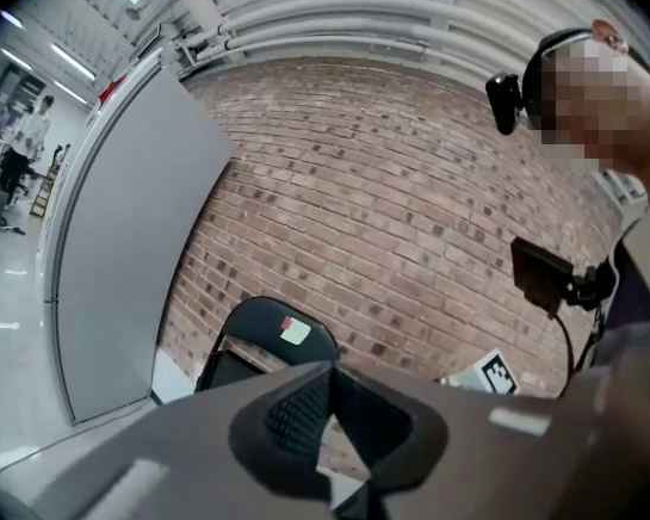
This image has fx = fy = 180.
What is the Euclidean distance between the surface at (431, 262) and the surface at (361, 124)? Straight line: 68.5cm.
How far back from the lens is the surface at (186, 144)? Close to 53.1cm.
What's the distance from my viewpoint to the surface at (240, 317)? Approximately 60.9cm.
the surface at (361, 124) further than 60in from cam no
